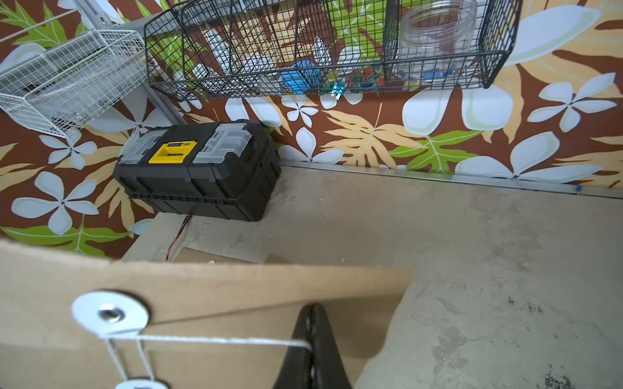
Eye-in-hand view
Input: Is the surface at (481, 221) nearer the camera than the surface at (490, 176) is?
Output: yes
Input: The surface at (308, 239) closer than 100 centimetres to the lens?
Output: yes
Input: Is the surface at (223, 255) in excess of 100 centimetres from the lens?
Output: no
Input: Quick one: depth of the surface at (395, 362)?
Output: 33.9 centimetres
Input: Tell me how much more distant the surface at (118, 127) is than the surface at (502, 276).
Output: 26.1 centimetres
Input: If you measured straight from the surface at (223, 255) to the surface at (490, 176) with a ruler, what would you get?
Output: 66.0 centimetres
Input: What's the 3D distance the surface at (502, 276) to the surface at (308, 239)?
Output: 36.2 centimetres
